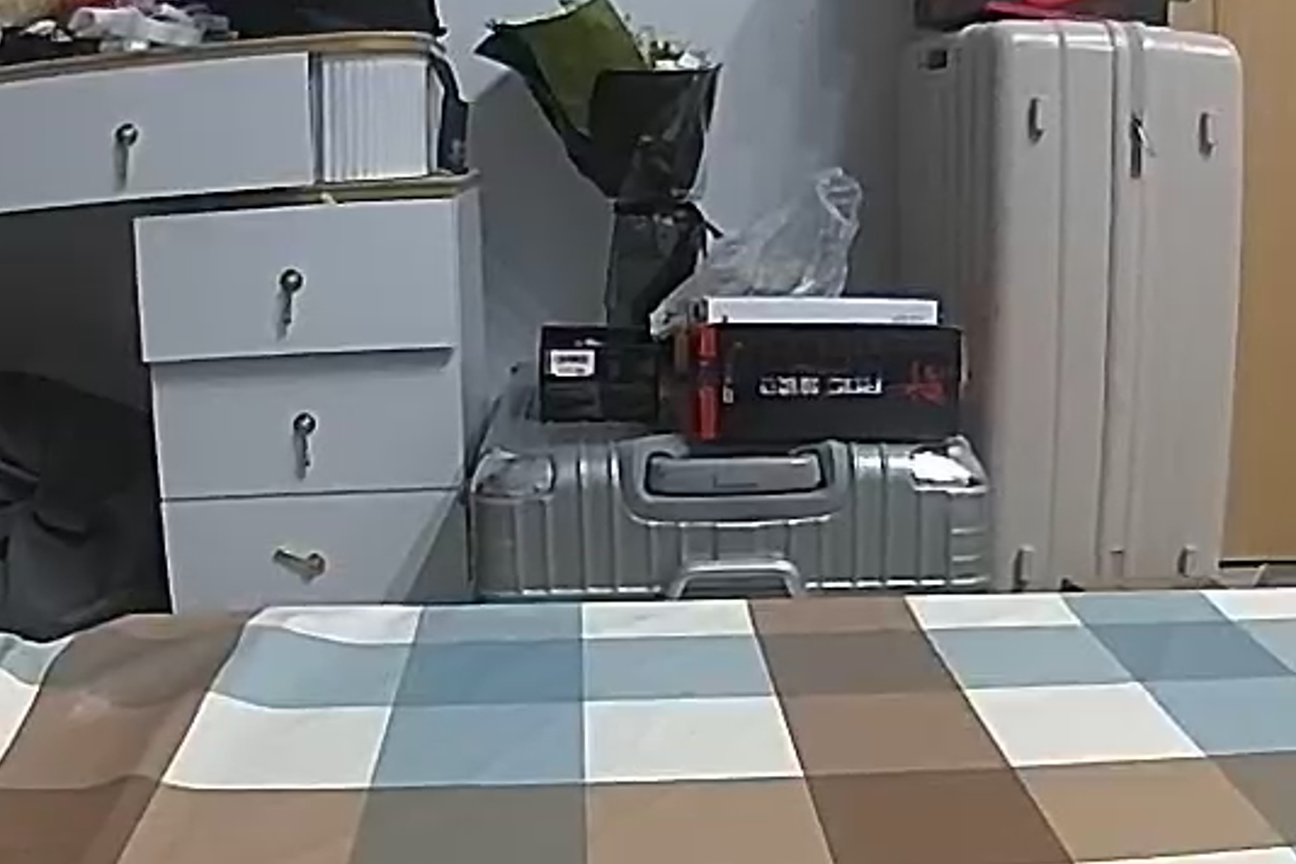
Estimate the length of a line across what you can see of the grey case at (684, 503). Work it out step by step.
True size ≈ 45.8 cm
Edge pixels: (469, 506), (988, 501)
Size in the image = sqrt((988 - 469)^2 + (506 - 501)^2) = 519 px
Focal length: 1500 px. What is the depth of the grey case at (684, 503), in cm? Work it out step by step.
Distance from the camera = focal length * true size / size in the image = 1500 * 45.8 / 519 = 132.4 cm
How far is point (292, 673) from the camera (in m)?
0.506
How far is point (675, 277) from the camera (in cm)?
173.3
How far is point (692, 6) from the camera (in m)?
1.806
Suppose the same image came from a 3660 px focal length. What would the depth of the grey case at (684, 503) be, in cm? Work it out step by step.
Distance from the camera = focal length * true size / size in the image = 3660 * 45.8 / 519 = 323.0 cm
